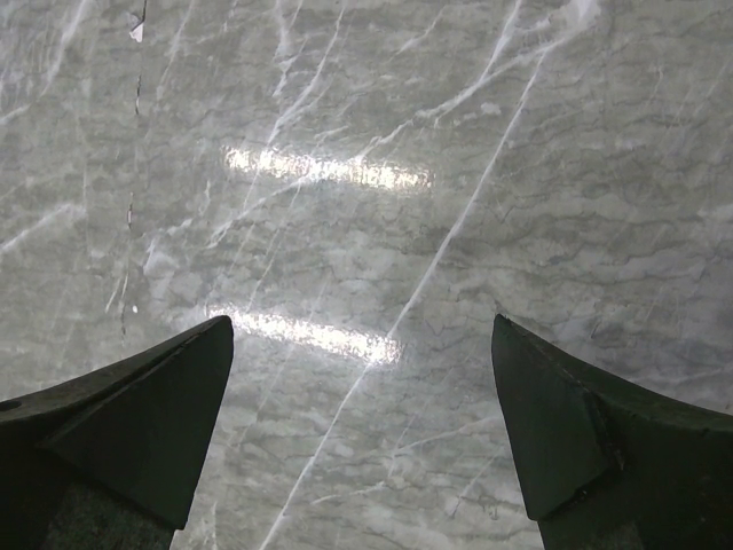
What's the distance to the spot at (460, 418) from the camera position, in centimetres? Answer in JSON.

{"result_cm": 22.1}

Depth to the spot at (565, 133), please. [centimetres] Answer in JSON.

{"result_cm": 19.6}

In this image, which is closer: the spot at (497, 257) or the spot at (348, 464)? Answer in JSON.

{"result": "spot at (497, 257)"}

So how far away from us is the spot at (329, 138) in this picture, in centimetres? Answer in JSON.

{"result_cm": 22.6}

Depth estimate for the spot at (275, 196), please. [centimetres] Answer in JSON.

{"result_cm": 23.8}

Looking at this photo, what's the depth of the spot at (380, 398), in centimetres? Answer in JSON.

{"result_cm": 23.2}

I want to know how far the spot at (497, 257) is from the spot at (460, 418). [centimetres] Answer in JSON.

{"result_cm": 8.1}

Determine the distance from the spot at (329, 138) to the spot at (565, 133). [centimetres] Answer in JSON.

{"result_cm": 11.1}

